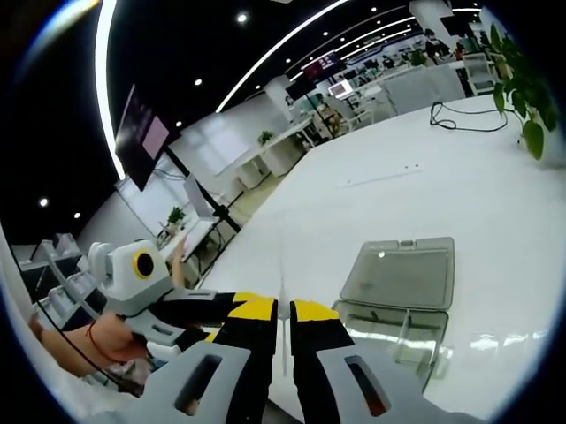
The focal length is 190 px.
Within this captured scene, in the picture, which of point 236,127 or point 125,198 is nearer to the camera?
point 125,198

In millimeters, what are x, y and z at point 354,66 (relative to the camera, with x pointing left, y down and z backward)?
(-2618, -5561, -4914)

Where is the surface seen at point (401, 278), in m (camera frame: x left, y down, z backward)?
(-0.165, 0.087, -0.215)

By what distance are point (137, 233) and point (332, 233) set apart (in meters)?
5.176

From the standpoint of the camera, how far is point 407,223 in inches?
11.99

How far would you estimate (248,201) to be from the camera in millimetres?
4184

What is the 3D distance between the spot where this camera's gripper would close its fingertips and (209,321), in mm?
103

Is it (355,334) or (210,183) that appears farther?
(210,183)

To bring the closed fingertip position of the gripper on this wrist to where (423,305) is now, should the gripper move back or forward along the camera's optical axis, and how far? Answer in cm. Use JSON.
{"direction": "forward", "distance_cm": 3.5}

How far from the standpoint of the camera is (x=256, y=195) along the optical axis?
4.226 m

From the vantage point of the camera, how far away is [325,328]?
0.241ft

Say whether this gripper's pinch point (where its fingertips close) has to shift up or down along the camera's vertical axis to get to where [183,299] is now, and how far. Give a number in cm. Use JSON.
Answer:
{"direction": "down", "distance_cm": 2.5}

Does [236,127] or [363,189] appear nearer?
[363,189]

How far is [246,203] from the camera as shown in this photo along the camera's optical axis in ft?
13.939

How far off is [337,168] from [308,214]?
0.266 m

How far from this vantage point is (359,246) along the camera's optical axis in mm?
346

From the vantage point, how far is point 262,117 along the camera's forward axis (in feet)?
19.180

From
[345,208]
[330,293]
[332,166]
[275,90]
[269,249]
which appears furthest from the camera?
[275,90]

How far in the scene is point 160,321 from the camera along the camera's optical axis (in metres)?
0.116

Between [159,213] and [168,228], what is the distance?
6.224ft

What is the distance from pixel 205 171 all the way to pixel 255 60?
3.353 m

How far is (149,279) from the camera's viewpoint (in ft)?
0.455

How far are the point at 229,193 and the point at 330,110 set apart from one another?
11.207ft

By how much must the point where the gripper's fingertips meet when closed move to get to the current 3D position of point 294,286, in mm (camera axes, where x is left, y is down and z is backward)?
(-20, 85, -247)

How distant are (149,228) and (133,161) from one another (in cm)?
420.5

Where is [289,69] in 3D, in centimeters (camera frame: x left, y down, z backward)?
(-19.5, -470.3, -462.6)

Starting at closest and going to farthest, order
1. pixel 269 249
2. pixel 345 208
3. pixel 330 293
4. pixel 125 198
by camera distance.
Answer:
pixel 330 293, pixel 345 208, pixel 269 249, pixel 125 198
